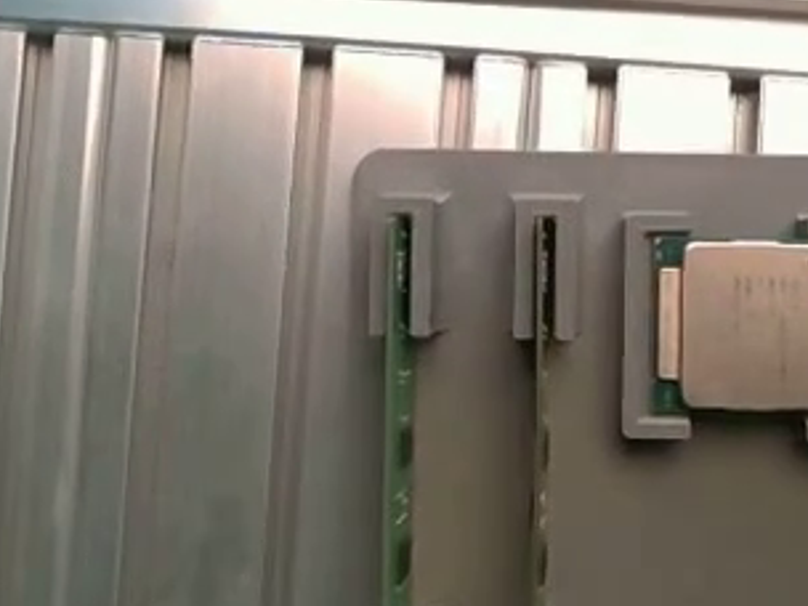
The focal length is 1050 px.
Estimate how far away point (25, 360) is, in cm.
29.4
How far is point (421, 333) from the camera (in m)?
0.26
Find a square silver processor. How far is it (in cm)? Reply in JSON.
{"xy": [758, 296], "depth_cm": 26.8}
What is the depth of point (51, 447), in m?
0.29
